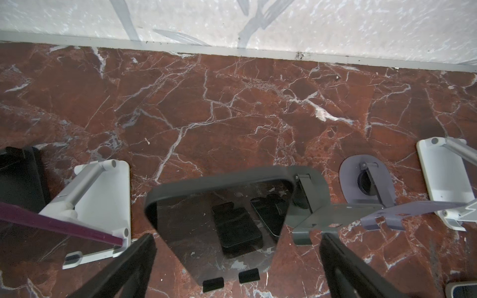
Projected onto the approach axis, the distance from the fingertips to the white stand at (103, 196) comes to 0.107 m.
Aligning the TCP with the purple phone at (59, 226) requires a shift to the left.
The forward distance from the fingertips along the tool axis to the purple phone at (59, 226) is 0.025 m.
From the hand's current position, the white stand at (103, 196) is to the left.
